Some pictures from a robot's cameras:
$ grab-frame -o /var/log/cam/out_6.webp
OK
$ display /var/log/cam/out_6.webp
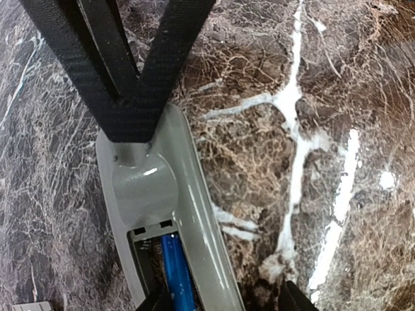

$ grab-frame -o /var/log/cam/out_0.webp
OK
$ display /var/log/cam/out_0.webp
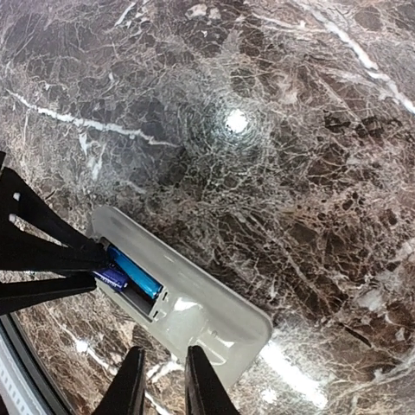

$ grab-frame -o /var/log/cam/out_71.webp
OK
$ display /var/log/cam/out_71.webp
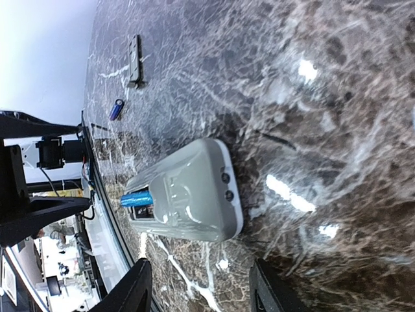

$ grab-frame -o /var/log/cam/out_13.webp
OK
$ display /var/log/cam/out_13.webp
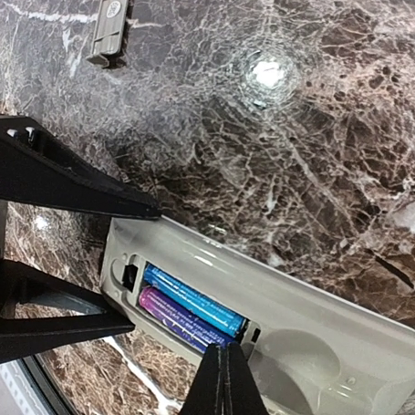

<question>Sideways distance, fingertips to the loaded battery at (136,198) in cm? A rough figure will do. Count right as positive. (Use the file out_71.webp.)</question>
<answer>-5</answer>
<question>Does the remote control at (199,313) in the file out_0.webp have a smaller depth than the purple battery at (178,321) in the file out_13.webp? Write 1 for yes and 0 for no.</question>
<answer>0</answer>
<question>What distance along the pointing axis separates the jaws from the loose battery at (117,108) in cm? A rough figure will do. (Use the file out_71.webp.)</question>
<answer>19</answer>
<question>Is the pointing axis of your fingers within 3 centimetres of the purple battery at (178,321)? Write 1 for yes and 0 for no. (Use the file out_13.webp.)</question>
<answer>1</answer>
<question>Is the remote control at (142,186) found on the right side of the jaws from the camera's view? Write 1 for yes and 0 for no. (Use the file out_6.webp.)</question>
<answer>0</answer>
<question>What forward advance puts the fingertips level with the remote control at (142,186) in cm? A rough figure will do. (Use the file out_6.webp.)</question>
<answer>2</answer>
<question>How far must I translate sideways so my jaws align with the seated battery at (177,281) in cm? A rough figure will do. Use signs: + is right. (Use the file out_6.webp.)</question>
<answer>-2</answer>
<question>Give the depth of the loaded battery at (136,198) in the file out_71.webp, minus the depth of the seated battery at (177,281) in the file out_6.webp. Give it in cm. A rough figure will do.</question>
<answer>6</answer>
